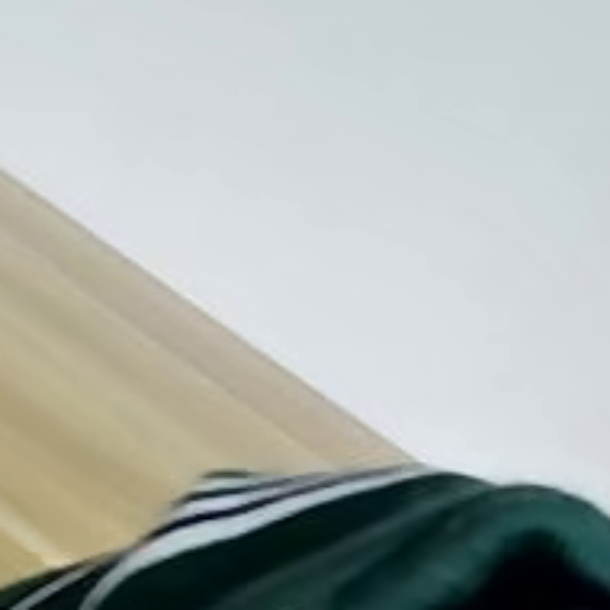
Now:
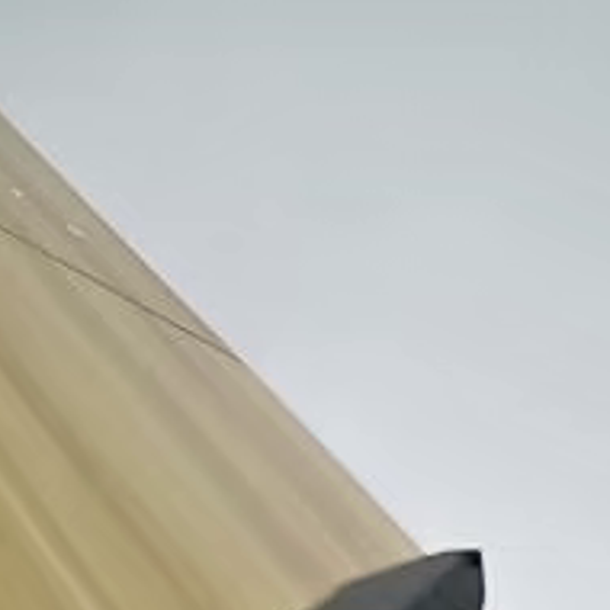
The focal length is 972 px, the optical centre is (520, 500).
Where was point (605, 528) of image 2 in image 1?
[391, 186]
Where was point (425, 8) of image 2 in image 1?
out of view
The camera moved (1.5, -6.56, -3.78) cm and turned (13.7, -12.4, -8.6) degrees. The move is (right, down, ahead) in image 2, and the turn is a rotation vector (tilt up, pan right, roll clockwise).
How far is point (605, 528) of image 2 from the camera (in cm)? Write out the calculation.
Same point in image 1: (391, 186)
Lens distortion: small
With the camera's turn undone = (391, 186) rotated by (-13.7, 12.4, 8.6) degrees = (633, 429)
Disparity in y = 429 − 528 = -99 px
Pixels from centre = 429 − 500 = -71 px
Depth = (focal length × move down − pixels from centre × move ahead) ÷ disparity = (972 × (-6.56) − (-71) × (-3.78)) ÷ (-99) = (-6376.32 − 268.38) ÷ (-99) = -6644.7 ÷ (-99) = 67.1 cm
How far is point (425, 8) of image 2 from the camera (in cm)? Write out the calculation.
Same point in image 1: out of view, so can't triangulate
Depth ≈ 75.3 cm
